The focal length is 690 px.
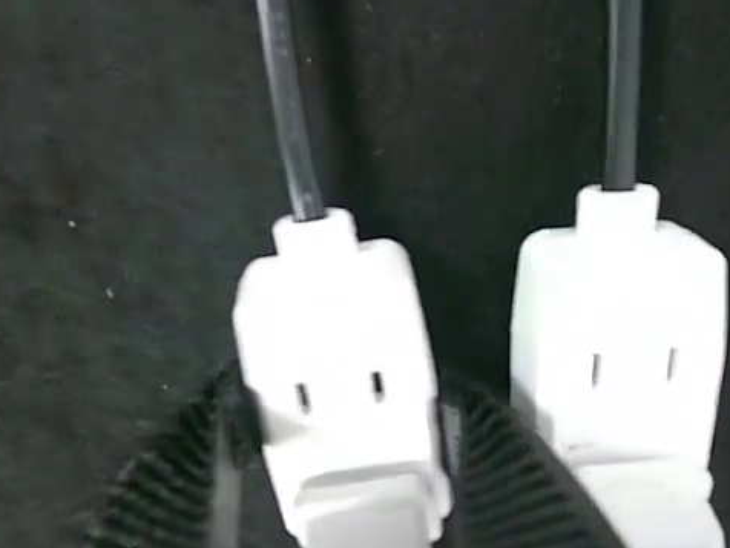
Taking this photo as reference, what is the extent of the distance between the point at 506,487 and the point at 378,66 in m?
0.072

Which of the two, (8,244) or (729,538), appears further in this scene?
(729,538)

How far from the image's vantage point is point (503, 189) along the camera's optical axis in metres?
0.128

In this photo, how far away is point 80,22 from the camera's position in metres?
0.116

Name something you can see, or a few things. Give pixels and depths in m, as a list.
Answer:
- white outlet socket (335, 355): 0.111 m

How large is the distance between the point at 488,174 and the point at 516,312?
0.084ft

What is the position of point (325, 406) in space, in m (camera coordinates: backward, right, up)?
(-0.113, -0.006, -0.021)

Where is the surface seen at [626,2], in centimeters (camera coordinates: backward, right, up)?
(-10.8, 4.0, 4.1)

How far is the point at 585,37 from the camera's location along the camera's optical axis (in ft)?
0.390

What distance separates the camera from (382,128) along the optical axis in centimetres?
12.4

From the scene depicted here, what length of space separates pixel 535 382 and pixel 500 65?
0.054 m

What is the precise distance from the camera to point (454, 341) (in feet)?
0.455

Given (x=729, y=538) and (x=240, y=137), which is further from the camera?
(x=729, y=538)

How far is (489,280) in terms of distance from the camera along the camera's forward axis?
134mm

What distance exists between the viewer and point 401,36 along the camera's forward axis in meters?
0.119

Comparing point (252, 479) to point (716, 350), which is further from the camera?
point (252, 479)

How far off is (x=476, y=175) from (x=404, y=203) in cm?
1.4

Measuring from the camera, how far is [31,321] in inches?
5.32
